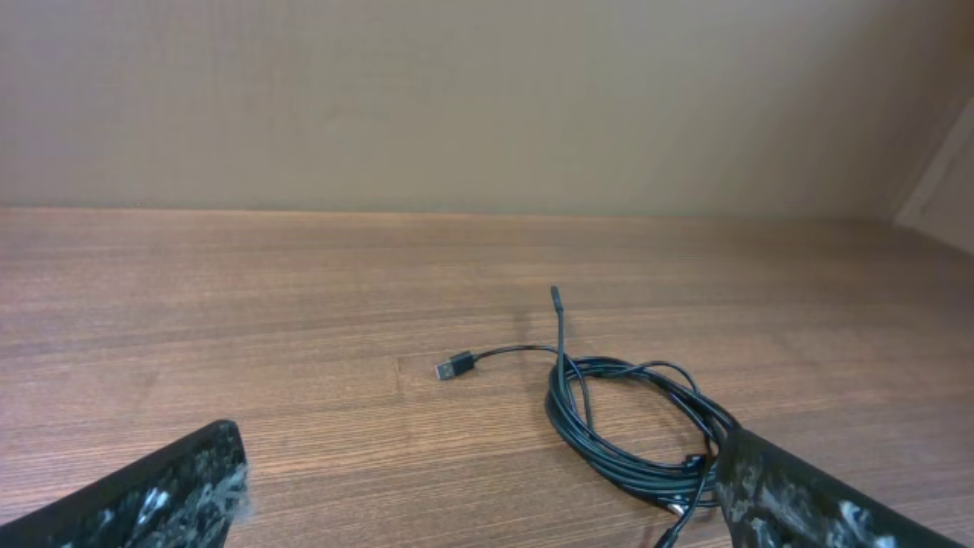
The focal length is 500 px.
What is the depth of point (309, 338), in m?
0.389
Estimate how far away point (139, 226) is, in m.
0.506
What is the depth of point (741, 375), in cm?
42.4
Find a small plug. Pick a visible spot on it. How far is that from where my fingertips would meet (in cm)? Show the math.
Where the fingertips would meet: pixel (483, 450), depth ≈ 9.5 cm
Small plug: pixel (458, 364), depth ≈ 37.3 cm
Forward = object depth - fingertip depth = 37.3 - 9.5 = 27.8 cm
Right of the fingertips ≈ -2.1 cm
Down from the fingertips ≈ 3.4 cm
Total distance = √(forward² + right² + down²) = √(27.8² + (-2.1)² + 3.4²) = 28.1 cm
